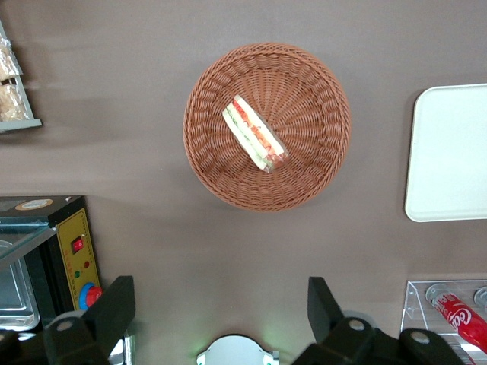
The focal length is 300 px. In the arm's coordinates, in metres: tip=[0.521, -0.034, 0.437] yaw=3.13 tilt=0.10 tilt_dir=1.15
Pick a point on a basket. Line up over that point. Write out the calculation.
Basket: at (284, 83)
Going straight down, the gripper lands at: (246, 157)
Gap right in the image ~ 0.071 m
Gap up in the image ~ 0.136 m
Image right, in the arm's axes = (cos(yaw), sin(yaw)) = (cos(3.13), sin(3.13)) = (-1.000, 0.012)
Image up, in the arm's axes = (-sin(yaw), cos(yaw)) = (-0.012, -1.000)
Move = gap right * image right + gap up * image up = 0.071 * (-1.000, 0.012) + 0.136 * (-0.012, -1.000) = (-0.073, -0.135) m
Target = tip + move = (0.521, -0.034) + (-0.073, -0.135) = (0.448, -0.169) m
Distance to move = sqrt((-0.073)**2 + (-0.135)**2) = 0.153 m
Lined up before the move (within 0.02 m)? 0.153 >= 0.02, so no
